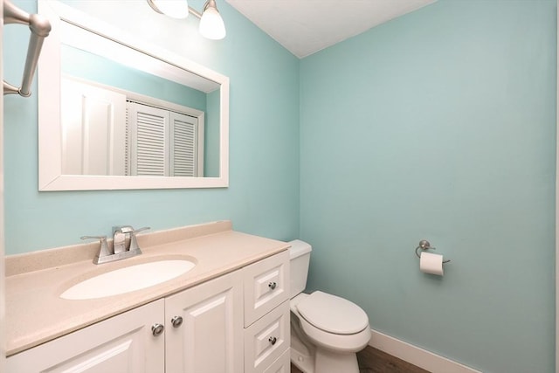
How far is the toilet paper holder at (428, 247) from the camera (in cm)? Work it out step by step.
Endpoints: (419, 240), (446, 263)
Real span: about 22.0 cm
Apparent span = sqrt((446 - 419)^2 + (263 - 240)^2) = 35 px
Focal length: about 230 px
Distance from the camera = focal length * real span / apparent span = 230 * 22.0 / 35 = 144.6 cm
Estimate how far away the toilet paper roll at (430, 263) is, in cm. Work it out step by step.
Endpoints: (431, 252), (431, 274)
Real span: about 12.6 cm
Apparent span = 274 - 252 = 22 px
Distance from the camera = focal length * real span / apparent span = 230 * 12.6 / 22 = 131.7 cm
